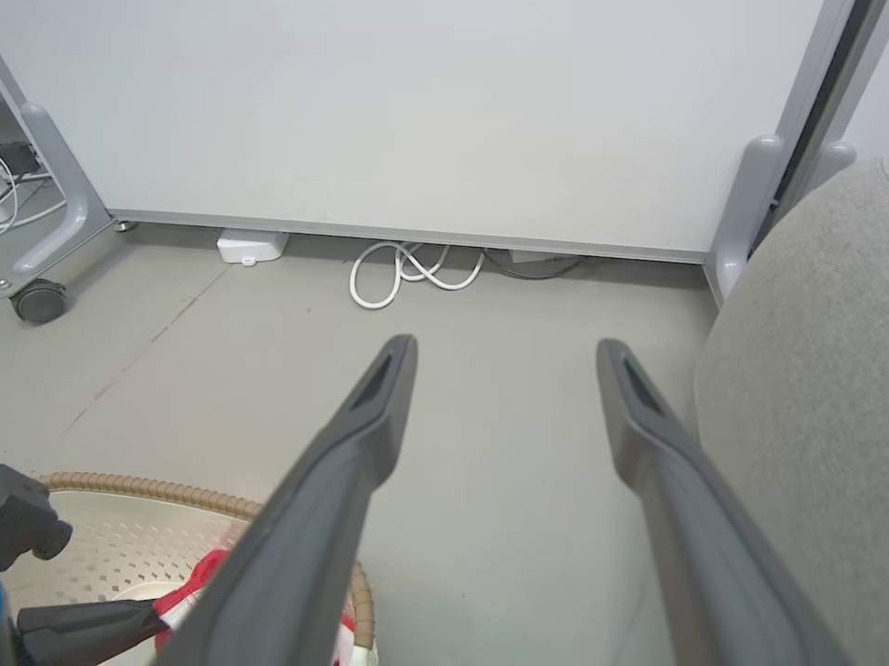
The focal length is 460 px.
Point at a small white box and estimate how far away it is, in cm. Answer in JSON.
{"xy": [251, 244], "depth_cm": 71.7}
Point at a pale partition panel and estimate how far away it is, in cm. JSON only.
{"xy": [401, 107], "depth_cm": 53.7}
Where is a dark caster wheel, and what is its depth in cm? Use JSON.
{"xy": [37, 301], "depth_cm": 61.3}
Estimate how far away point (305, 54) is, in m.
0.506
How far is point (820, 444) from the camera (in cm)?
20.4
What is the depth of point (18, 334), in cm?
61.5
